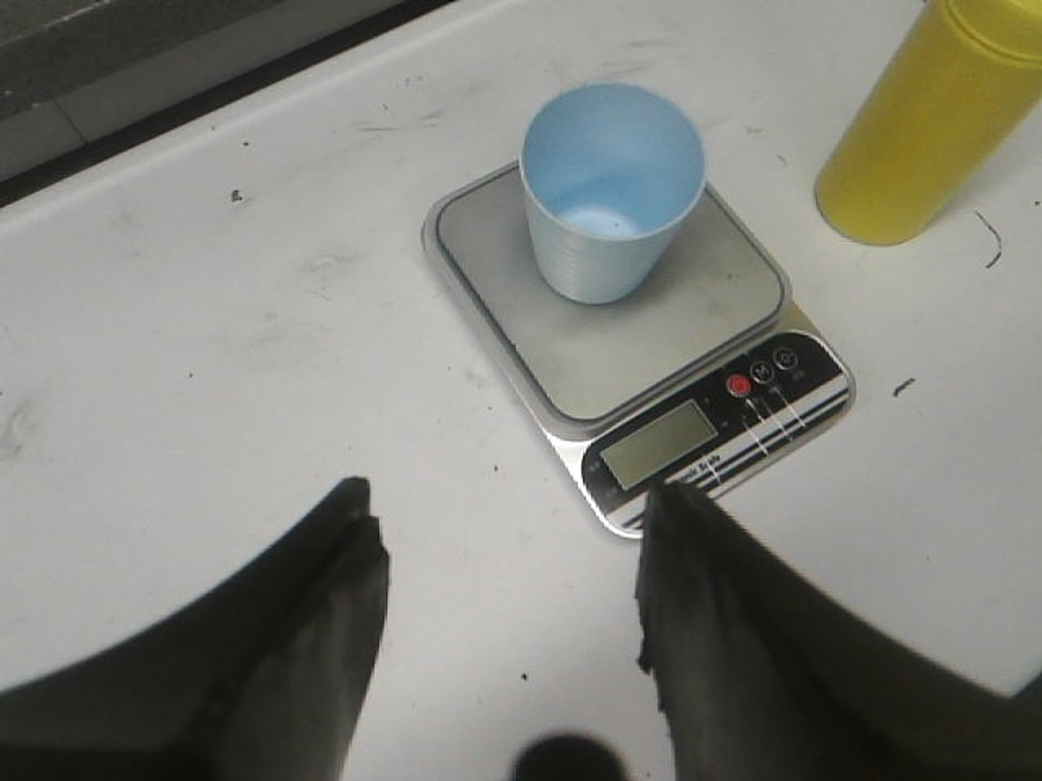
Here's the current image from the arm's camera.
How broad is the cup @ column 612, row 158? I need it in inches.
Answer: ~2.9 inches
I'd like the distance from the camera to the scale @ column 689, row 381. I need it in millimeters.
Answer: ~390 millimeters
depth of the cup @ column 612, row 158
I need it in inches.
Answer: ~14.2 inches
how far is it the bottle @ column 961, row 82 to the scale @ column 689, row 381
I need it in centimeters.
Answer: ~17.1 centimeters
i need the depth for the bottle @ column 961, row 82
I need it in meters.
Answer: ~0.334 meters
